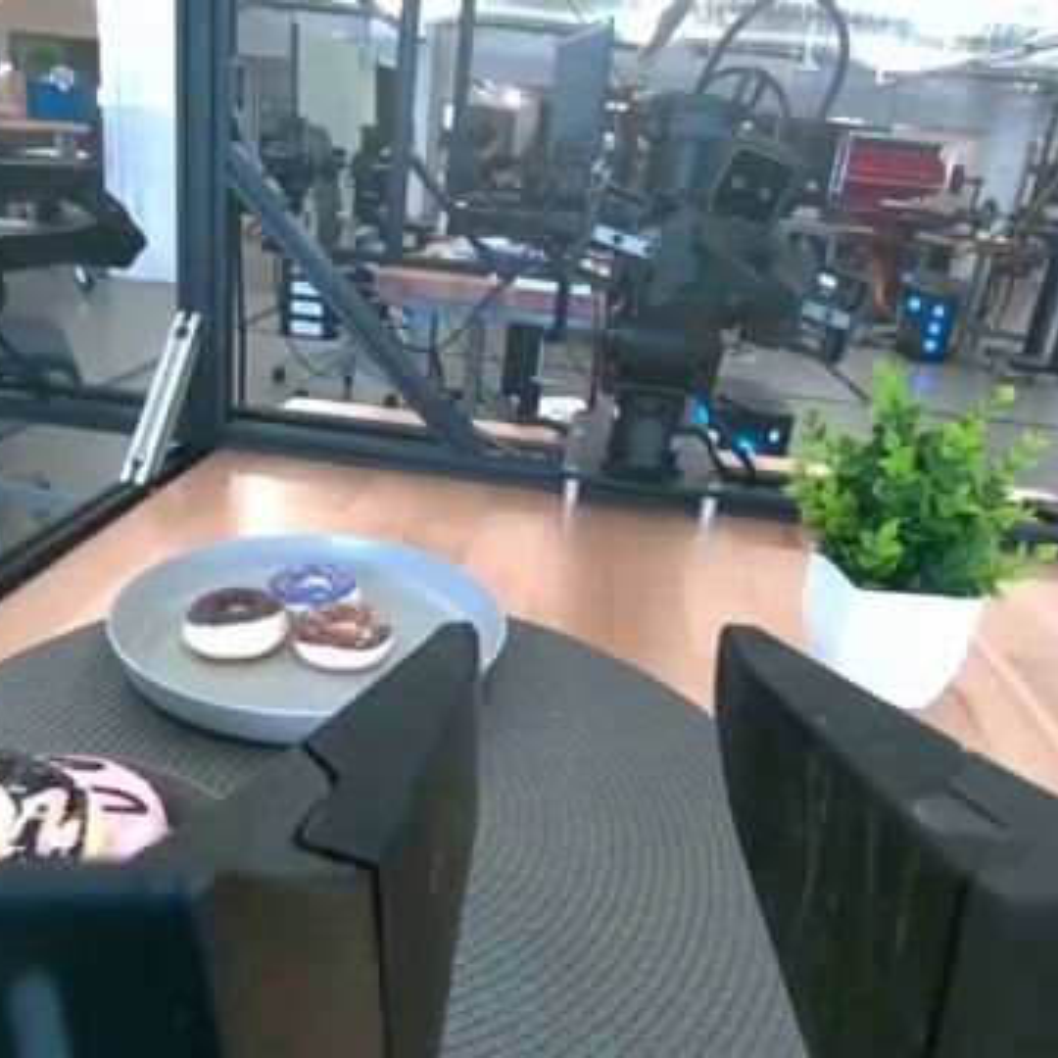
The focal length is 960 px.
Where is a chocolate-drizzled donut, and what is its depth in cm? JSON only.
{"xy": [239, 618], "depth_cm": 46.0}
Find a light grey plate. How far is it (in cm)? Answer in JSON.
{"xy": [245, 706], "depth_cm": 38.5}
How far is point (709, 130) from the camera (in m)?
0.610
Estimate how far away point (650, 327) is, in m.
0.704
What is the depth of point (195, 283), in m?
0.755
